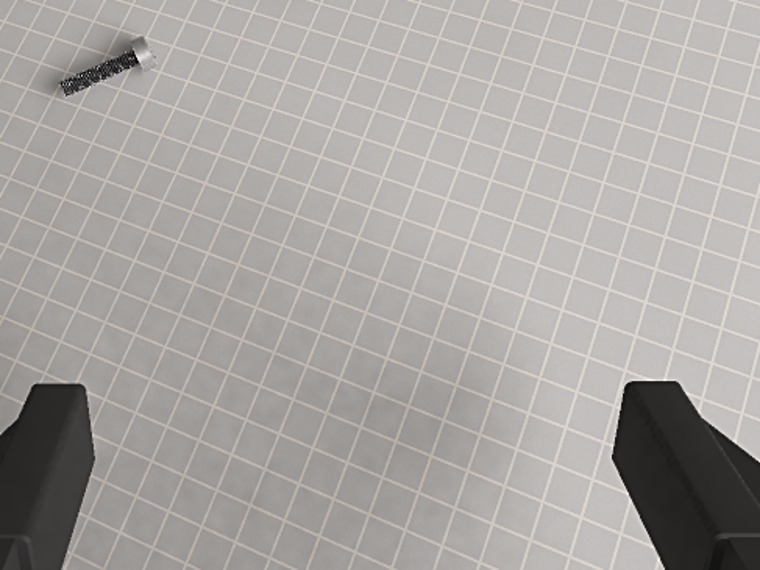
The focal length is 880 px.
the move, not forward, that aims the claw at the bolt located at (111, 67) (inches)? Left: 2.5 inches; up: 1.6 inches.
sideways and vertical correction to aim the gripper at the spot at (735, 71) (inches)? Right: 4.0 inches; up: 1.8 inches.
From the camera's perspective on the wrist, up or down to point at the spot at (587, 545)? Down.
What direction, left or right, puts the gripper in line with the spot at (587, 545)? Right.
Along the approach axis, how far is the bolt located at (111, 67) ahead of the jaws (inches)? Approximately 4.0 inches.
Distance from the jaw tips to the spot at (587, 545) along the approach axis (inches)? Approximately 0.4 inches.
